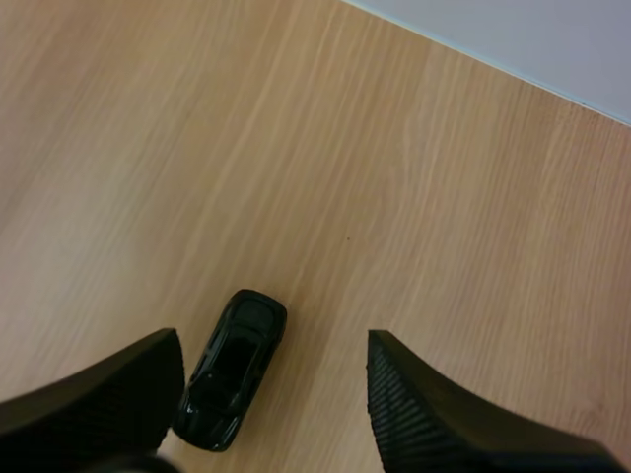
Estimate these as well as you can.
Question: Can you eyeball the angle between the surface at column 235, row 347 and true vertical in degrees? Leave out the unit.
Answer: 89

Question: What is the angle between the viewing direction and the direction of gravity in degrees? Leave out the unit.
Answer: 12

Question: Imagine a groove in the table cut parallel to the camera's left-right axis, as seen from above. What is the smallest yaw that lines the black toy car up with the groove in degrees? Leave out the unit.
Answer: 64

